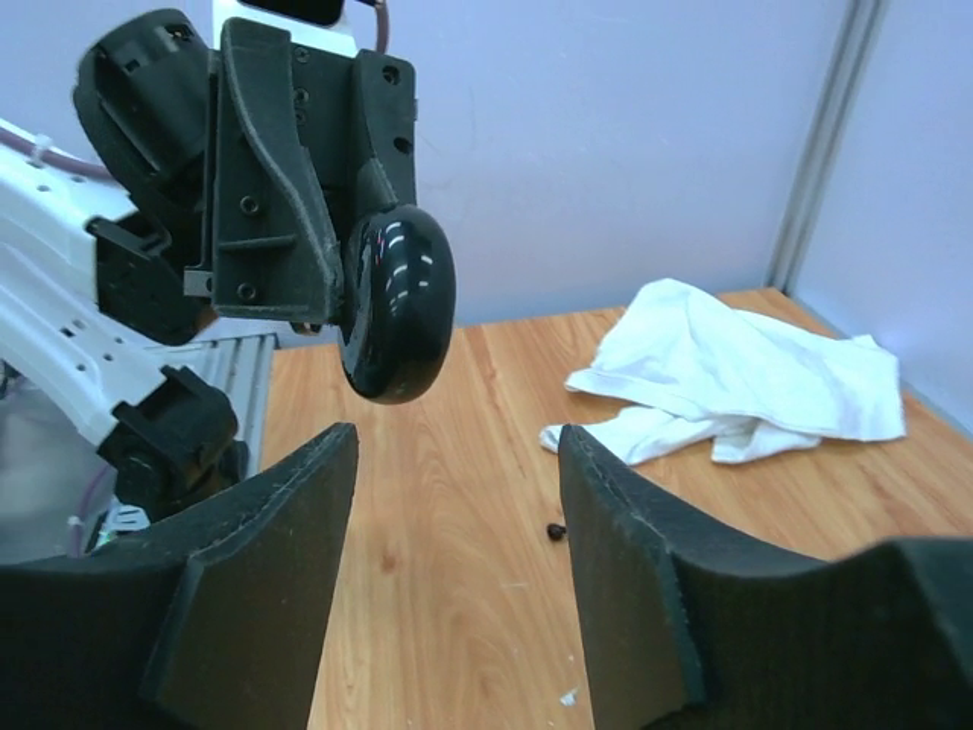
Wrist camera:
real length of the black earbud (mm) = 46
the cloth/the black earbud farther from lens = cloth
